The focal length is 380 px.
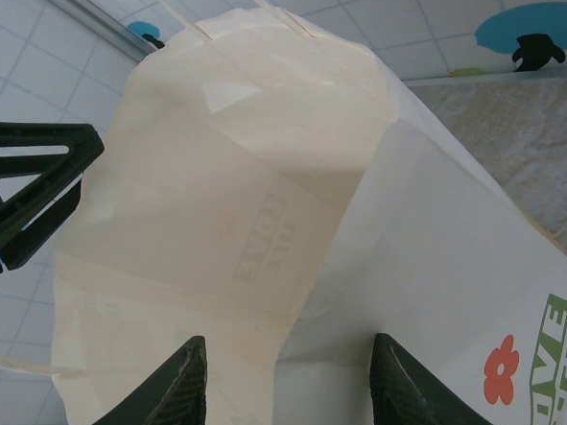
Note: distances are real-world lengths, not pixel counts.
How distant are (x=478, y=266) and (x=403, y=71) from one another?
38.0 centimetres

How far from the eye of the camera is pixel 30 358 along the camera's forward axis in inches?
24.87

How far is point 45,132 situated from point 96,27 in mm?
524

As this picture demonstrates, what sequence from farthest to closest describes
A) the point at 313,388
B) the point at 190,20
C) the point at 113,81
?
the point at 113,81 → the point at 190,20 → the point at 313,388

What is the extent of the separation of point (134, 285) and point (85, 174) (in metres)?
0.077

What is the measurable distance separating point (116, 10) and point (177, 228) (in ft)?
1.632

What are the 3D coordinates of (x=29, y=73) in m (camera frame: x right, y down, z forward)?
(-0.385, -0.211, 0.563)

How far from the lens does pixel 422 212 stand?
0.102m

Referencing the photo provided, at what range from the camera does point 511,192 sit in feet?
1.023

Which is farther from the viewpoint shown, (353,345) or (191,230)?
(191,230)

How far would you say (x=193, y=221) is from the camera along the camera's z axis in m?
0.249

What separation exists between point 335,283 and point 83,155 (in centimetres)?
15.0

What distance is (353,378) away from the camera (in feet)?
0.308

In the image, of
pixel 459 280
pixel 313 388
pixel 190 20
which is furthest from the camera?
pixel 190 20

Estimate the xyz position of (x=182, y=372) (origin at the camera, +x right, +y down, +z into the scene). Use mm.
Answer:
(-20, 32, 73)

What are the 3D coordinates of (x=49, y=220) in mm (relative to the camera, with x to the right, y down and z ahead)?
(-133, 4, 212)

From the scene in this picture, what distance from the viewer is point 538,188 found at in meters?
0.299

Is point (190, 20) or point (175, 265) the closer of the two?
point (175, 265)

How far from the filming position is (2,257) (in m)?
0.203

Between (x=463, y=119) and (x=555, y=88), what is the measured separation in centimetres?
7.4

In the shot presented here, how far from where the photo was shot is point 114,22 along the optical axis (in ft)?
1.980

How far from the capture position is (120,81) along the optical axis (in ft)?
2.148

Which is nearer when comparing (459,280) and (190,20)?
(459,280)
